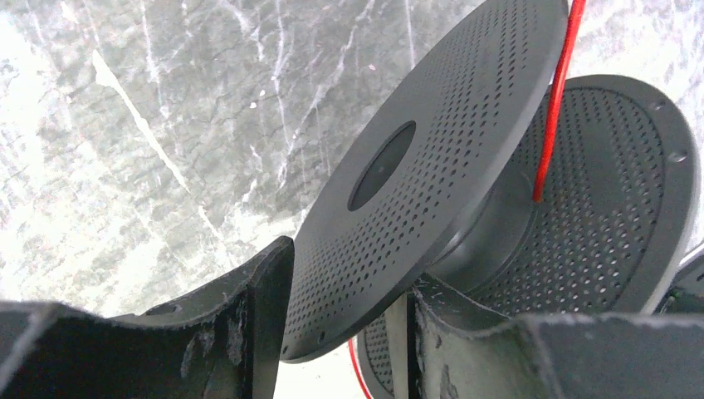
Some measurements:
depth to the surface at (569, 213): 17 cm
black perforated plastic spool (x, y): (447, 124)
depth to the surface at (271, 158): 26 cm
